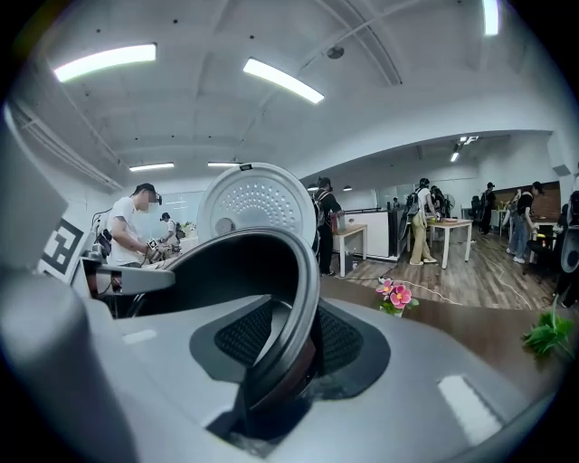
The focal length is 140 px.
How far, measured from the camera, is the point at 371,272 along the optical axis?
1.997 metres

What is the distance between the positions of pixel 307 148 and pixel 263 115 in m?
1.424

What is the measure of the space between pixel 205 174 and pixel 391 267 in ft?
20.136

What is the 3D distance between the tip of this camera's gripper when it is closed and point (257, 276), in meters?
0.067

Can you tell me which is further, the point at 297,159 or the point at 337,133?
the point at 297,159

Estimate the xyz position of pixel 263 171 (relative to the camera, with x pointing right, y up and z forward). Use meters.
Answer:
(-0.061, 0.123, 0.275)

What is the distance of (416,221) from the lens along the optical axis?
1800 mm

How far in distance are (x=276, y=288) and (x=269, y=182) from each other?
0.704 feet

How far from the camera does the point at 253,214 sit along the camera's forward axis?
286 mm

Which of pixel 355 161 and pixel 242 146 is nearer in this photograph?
pixel 355 161

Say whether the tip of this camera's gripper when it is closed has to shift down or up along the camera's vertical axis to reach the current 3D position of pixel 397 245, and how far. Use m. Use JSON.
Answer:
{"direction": "down", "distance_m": 0.256}

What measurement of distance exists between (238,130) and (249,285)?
446.0 cm

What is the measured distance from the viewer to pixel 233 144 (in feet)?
12.575

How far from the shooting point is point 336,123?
2.553 meters

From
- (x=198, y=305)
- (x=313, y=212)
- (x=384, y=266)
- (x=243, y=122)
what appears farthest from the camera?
(x=243, y=122)

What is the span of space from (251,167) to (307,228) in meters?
0.177

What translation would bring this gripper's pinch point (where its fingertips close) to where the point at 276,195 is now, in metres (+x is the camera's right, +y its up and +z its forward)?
(-0.026, 0.123, 0.176)

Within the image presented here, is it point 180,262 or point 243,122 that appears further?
point 243,122

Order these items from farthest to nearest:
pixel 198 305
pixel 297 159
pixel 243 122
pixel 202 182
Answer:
pixel 202 182
pixel 297 159
pixel 243 122
pixel 198 305

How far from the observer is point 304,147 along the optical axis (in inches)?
136.24

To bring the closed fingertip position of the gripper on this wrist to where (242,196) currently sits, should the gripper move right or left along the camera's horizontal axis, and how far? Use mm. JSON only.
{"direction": "left", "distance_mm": 103}

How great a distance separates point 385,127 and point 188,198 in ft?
19.671

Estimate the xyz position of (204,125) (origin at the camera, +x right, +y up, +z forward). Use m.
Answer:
(-2.307, 2.719, 2.691)

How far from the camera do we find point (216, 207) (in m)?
0.286

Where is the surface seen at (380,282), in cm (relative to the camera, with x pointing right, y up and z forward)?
(122.1, -74.4, 163.3)

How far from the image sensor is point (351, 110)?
2207 millimetres

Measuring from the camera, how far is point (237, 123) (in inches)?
115.81
